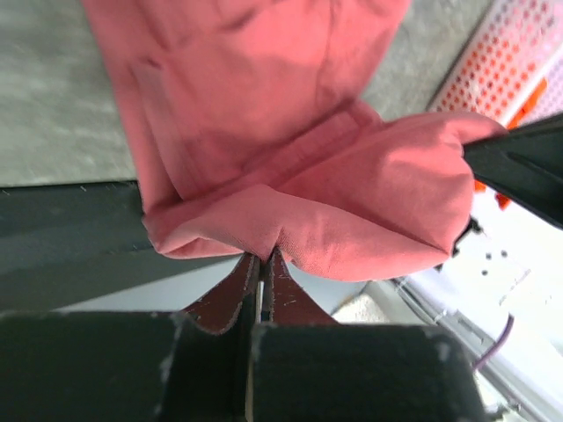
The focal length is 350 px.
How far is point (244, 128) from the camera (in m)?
0.272
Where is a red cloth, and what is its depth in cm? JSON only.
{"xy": [260, 154], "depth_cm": 29.3}
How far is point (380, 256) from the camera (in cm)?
16.9
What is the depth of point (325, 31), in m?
0.255
